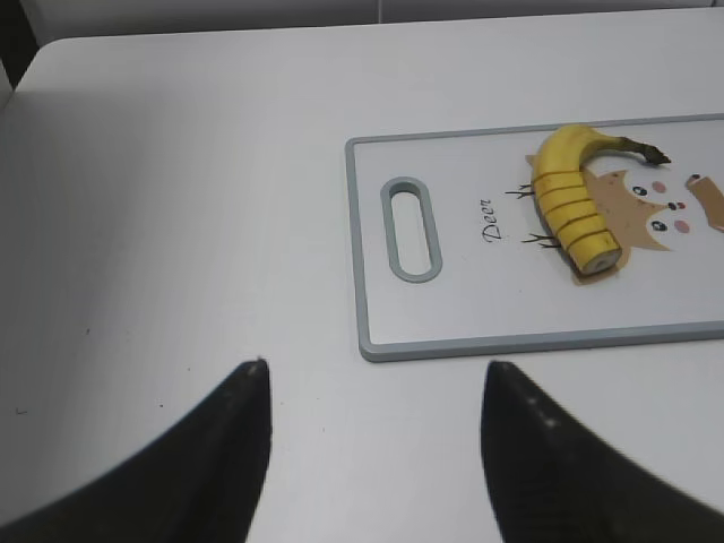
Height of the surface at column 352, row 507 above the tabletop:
0 centimeters.
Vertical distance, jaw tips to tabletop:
22 centimeters.
